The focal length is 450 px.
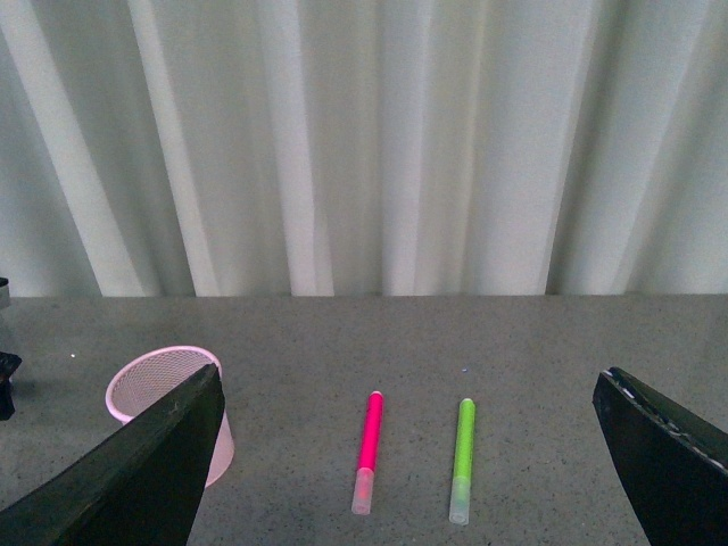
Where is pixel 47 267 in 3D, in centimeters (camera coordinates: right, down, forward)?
(-47.9, -1.6, 67.9)

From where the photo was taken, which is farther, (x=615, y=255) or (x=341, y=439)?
(x=615, y=255)

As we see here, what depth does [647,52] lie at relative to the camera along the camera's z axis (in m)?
0.505

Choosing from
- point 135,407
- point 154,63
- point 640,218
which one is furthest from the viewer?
point 640,218

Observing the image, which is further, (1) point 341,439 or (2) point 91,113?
(2) point 91,113

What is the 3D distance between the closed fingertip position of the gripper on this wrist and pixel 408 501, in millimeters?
331

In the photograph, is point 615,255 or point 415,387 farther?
point 615,255

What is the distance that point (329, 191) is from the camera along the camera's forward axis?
1.993ft

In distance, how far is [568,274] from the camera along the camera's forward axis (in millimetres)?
688

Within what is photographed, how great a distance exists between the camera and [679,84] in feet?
1.638

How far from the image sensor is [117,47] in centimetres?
54.3

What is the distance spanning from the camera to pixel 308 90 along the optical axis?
52.1 cm

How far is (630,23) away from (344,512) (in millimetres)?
592

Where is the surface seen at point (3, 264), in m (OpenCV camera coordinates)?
(-0.520, -0.020, 0.648)

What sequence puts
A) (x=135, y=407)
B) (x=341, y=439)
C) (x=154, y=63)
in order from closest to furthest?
(x=135, y=407) → (x=341, y=439) → (x=154, y=63)

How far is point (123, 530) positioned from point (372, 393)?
0.438 m

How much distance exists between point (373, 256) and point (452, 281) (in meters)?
0.134

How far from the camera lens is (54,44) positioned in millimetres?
502

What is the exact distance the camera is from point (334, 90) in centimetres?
55.2

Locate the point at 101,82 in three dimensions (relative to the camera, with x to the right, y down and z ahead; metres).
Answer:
(-0.324, -0.242, 0.554)

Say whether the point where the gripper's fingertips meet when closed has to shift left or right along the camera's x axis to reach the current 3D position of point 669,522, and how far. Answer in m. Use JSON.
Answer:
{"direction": "right", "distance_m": 0.045}

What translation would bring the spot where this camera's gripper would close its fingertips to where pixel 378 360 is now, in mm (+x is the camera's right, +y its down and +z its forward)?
(9, 75, 443)

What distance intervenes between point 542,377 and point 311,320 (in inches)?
11.79

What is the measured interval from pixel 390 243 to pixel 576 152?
0.271 metres

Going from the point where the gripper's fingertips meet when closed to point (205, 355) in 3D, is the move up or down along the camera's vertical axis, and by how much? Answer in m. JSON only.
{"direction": "down", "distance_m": 0.046}

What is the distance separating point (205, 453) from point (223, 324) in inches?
21.44

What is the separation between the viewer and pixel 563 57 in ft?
1.631
